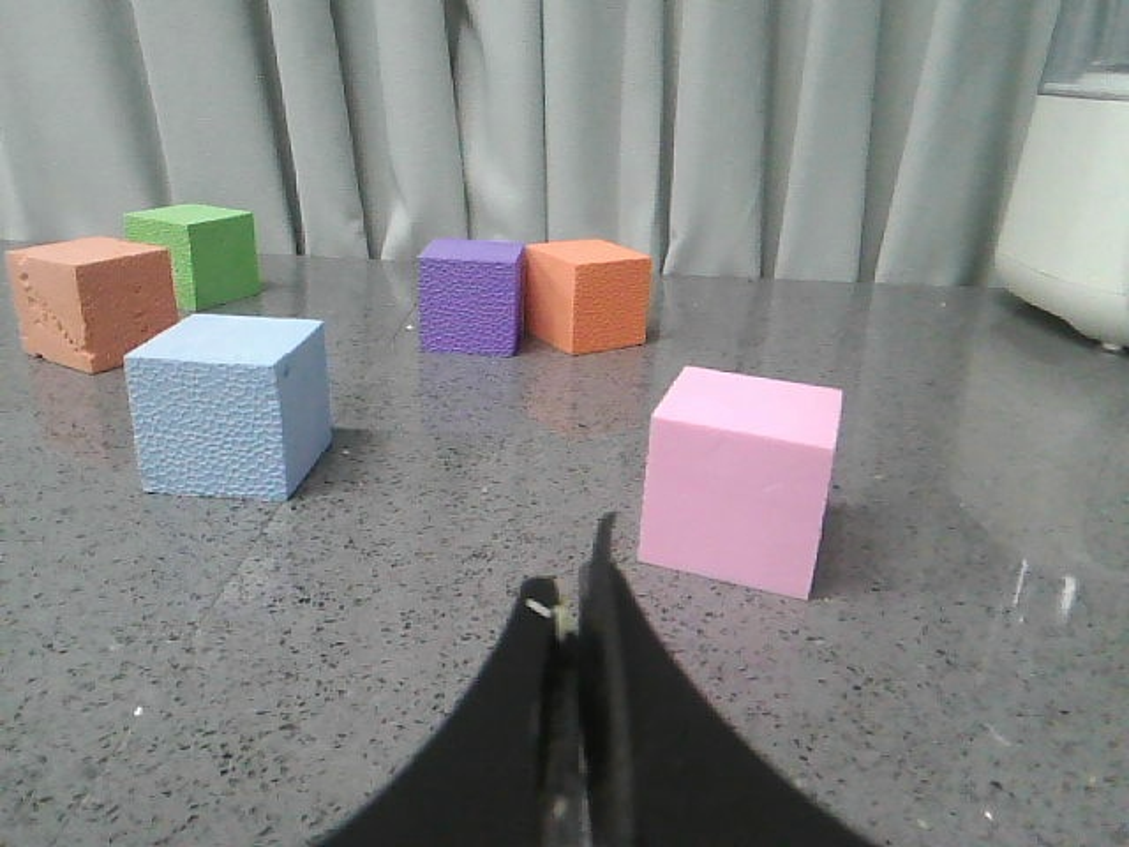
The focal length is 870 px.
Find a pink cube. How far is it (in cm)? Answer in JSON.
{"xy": [741, 477], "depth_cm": 29.8}
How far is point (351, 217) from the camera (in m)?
0.767
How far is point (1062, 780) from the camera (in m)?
0.233
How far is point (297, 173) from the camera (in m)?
0.749
